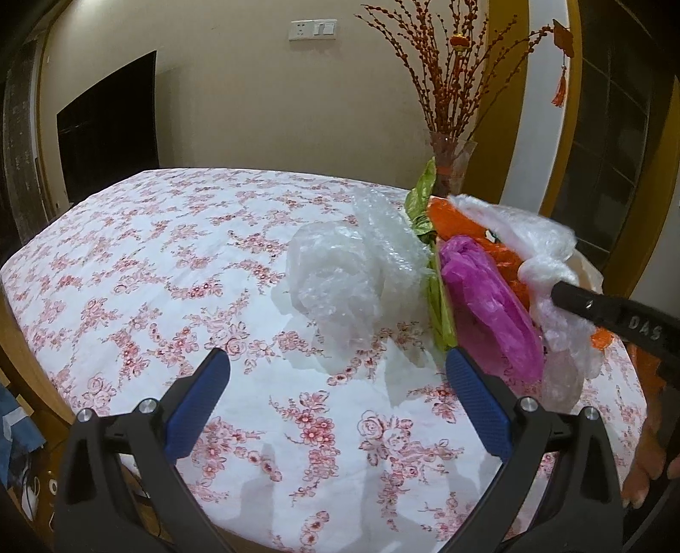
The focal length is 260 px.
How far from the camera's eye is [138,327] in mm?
183

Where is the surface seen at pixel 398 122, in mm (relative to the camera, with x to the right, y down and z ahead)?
(205, -535, 785)

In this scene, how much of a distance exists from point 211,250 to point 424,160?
0.818m

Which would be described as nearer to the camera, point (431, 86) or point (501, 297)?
point (501, 297)

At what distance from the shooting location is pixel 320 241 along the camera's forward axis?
0.680ft

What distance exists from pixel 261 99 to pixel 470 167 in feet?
2.664

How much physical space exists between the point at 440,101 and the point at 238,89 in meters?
0.777

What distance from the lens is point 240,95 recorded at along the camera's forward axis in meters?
0.790

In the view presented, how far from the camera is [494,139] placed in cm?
71.0

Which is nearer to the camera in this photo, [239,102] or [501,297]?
[501,297]

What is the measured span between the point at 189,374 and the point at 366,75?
948mm

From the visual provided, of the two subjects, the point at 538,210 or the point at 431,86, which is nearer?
the point at 431,86

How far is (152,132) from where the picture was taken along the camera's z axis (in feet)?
2.441

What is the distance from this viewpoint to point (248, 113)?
33.01 inches

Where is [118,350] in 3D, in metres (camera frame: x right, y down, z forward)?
(-0.191, 0.063, 0.160)

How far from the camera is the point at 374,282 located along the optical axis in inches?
7.60

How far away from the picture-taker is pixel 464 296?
0.159 metres

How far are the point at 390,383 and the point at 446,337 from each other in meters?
0.053

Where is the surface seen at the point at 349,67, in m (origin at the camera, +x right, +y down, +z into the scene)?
(0.033, -0.713, 0.691)

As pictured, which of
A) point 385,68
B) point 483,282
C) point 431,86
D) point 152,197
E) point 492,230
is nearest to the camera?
point 483,282

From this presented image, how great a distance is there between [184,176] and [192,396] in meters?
0.651

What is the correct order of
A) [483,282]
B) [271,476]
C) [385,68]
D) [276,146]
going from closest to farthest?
[271,476]
[483,282]
[385,68]
[276,146]

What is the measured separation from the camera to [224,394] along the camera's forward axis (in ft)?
0.507
